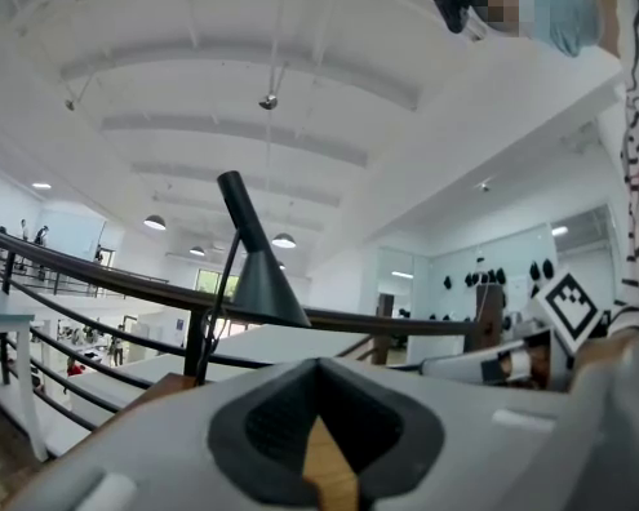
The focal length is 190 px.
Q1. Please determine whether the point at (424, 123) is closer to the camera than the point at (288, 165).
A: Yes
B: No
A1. A

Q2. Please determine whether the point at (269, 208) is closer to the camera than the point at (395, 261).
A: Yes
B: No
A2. B

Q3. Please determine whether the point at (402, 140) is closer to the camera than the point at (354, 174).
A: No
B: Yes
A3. B

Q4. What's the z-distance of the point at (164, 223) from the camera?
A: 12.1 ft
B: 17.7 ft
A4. A

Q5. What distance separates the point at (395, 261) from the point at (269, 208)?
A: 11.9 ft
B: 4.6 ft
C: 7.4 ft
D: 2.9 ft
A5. A

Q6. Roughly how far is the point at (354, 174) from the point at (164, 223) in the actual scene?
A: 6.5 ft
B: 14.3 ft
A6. B

